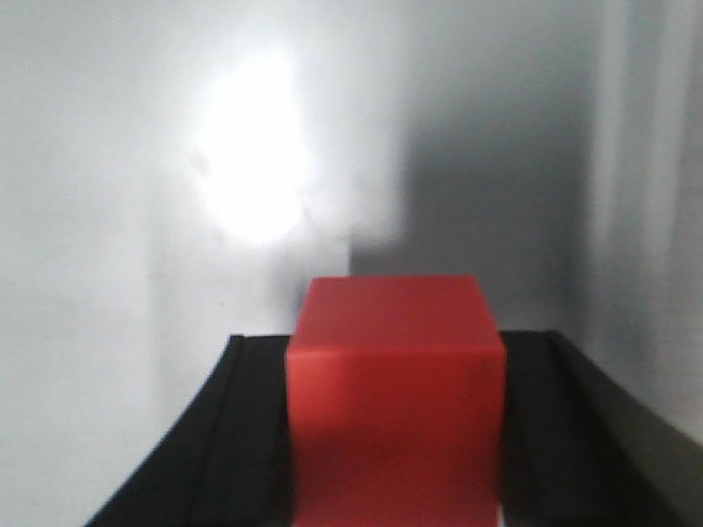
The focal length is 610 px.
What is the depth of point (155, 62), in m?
0.15
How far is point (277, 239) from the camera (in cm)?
15.9
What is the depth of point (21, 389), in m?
0.17
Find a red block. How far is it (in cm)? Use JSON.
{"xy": [398, 357], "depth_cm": 9.1}
